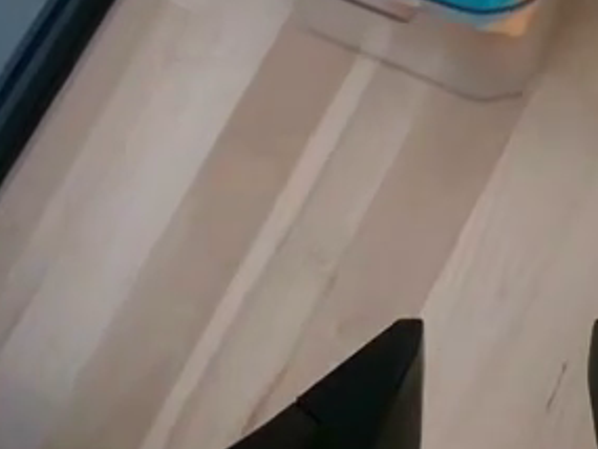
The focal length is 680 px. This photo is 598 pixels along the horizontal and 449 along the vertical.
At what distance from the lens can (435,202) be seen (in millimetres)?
339

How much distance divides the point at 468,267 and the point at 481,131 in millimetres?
71

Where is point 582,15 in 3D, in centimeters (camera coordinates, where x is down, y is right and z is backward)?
(-11.0, 14.8, -33.6)

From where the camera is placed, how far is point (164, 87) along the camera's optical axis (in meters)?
0.40

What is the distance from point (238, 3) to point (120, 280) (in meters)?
0.17

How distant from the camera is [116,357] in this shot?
376 mm

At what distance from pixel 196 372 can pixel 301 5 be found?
206 mm

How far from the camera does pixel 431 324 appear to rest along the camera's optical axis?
0.33 metres

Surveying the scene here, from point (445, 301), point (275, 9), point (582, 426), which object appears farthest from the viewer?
point (275, 9)

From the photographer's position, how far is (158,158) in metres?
0.40

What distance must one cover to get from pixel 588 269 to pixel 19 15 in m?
1.41

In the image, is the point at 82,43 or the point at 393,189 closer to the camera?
the point at 393,189

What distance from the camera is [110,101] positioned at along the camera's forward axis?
412 millimetres

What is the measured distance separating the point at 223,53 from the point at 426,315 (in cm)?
18.6

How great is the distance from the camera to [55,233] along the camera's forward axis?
1.325 feet

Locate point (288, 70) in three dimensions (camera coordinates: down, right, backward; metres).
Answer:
(-0.084, -0.004, -0.382)

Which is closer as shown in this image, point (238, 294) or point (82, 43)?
point (238, 294)

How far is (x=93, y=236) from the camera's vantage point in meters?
0.40

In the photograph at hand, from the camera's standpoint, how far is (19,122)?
419 millimetres

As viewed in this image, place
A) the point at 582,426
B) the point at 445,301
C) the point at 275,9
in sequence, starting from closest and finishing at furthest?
the point at 582,426, the point at 445,301, the point at 275,9

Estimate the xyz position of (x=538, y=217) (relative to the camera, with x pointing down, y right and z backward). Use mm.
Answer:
(-4, 118, -320)

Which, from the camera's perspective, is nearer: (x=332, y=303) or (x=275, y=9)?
(x=332, y=303)

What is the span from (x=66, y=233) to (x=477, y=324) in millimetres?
228
